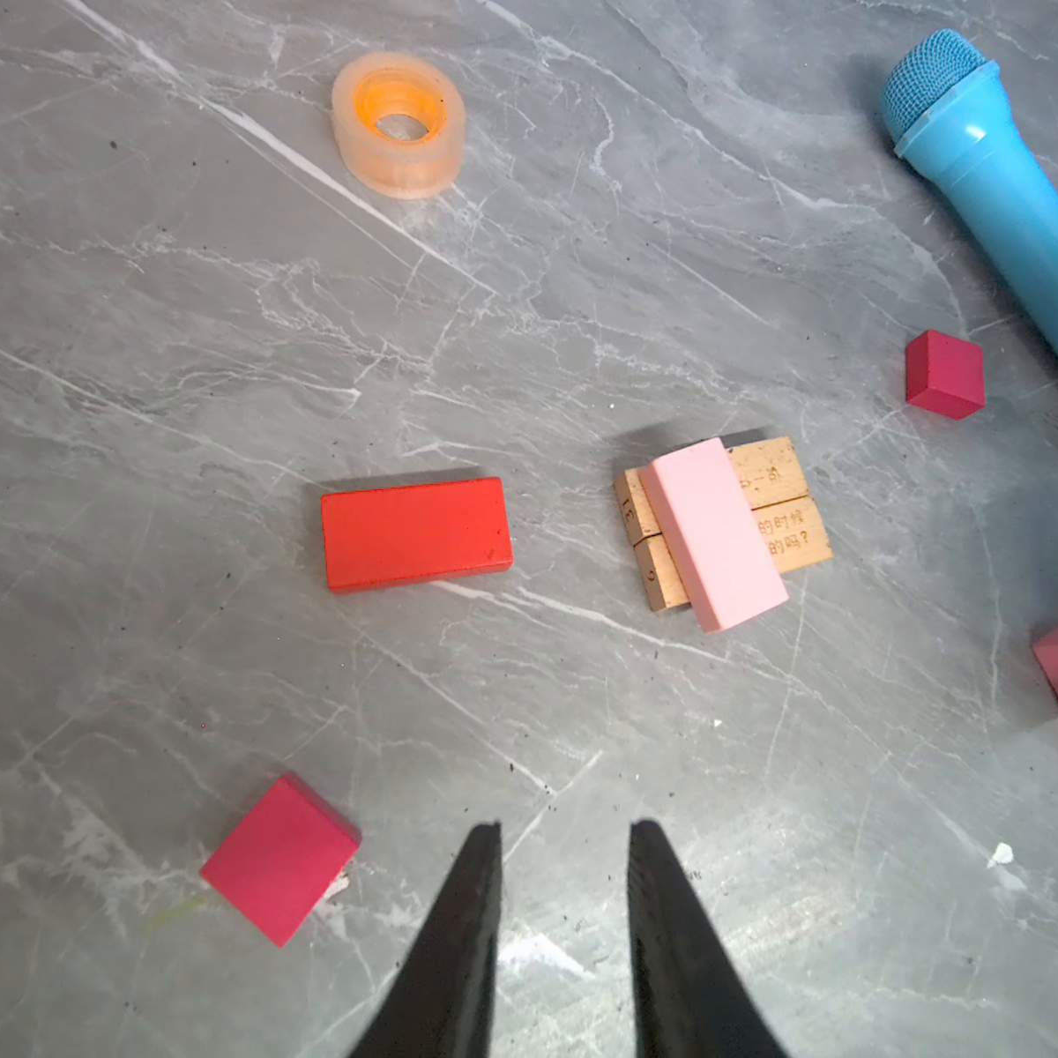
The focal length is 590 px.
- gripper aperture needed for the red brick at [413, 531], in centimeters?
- 3.2 centimeters.
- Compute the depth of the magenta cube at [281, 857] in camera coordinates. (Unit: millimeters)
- 167 millimeters.
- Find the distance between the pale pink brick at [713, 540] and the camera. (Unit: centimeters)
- 20.7 centimeters.
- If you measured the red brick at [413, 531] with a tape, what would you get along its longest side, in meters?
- 0.060 meters.
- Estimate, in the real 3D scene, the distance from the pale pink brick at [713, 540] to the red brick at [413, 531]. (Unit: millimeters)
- 103 millimeters.
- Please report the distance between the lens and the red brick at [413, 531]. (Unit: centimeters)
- 19.8 centimeters.
